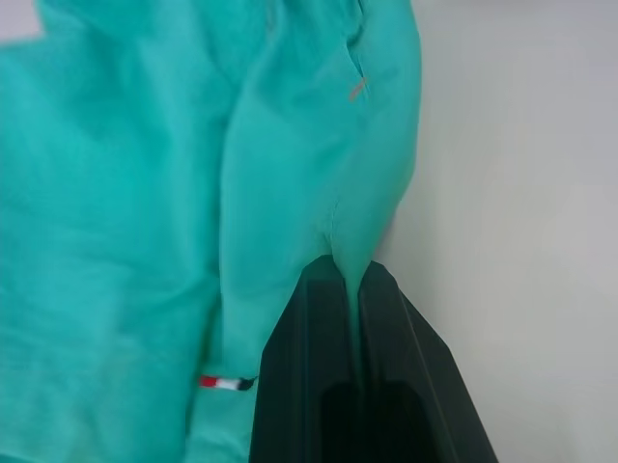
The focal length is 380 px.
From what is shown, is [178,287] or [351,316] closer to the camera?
[351,316]

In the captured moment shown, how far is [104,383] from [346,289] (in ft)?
0.341

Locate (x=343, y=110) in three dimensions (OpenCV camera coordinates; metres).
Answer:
(0.011, -0.043, 0.133)

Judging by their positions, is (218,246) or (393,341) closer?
(393,341)

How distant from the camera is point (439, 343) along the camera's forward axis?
0.218ft

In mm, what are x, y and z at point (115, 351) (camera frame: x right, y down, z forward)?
(-68, 41, 131)

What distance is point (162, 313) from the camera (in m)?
0.131

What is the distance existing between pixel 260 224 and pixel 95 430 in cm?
8.9

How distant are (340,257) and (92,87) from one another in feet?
0.486

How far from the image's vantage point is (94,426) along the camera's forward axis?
0.413 ft

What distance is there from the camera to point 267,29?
0.151 meters

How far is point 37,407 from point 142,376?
44mm

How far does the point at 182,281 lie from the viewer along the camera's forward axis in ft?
0.435

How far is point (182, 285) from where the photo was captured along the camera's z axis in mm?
132

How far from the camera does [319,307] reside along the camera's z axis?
2.70 inches

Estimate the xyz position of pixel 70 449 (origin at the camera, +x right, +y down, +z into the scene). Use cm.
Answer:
(-8.1, 7.3, 12.6)

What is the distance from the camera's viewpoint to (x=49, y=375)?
0.446 ft

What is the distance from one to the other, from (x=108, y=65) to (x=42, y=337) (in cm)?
11.7

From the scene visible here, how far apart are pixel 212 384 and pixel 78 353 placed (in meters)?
0.054

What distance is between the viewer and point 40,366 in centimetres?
13.8
